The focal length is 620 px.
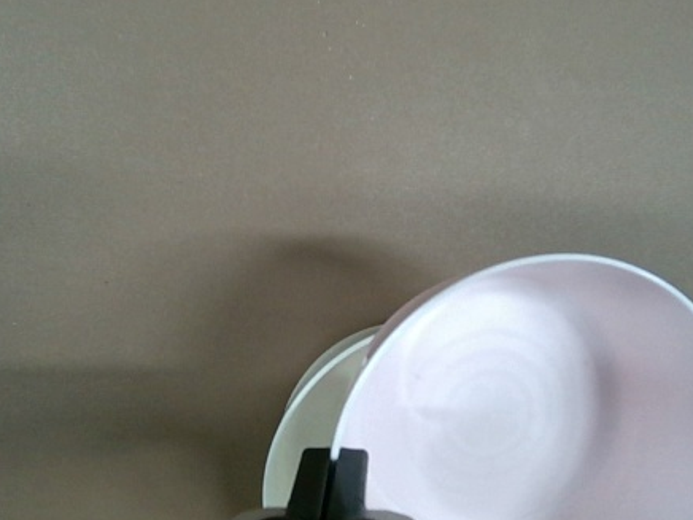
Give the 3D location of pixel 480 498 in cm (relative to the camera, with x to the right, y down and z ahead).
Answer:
(4.5, 7.9, 20.0)

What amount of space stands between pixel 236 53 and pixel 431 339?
0.396 ft

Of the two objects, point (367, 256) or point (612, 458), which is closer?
point (612, 458)

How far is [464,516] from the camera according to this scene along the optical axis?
200 millimetres

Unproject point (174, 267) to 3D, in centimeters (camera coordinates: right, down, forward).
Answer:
(-6.2, 0.3, 22.4)

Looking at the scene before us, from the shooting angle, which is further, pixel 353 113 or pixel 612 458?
pixel 353 113

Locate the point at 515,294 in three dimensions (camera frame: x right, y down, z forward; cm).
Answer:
(5.3, 1.1, 19.0)

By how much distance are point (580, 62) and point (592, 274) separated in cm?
12.1

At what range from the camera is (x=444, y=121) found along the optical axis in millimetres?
239

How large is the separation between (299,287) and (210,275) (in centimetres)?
3.3

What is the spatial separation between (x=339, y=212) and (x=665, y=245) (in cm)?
14.8

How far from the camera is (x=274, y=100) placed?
0.224 metres

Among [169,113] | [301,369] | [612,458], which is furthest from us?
[301,369]

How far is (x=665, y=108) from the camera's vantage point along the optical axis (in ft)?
0.851

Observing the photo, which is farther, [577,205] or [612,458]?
[577,205]

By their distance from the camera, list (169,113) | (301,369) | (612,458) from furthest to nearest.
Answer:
(301,369), (169,113), (612,458)

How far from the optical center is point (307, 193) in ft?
0.757

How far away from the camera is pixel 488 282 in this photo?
18.8 centimetres

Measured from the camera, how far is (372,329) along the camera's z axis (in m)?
0.240

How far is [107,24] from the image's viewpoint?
0.210m

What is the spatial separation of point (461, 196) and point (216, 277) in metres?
0.100

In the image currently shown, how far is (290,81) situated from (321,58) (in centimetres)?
1.5

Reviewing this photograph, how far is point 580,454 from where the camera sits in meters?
0.198
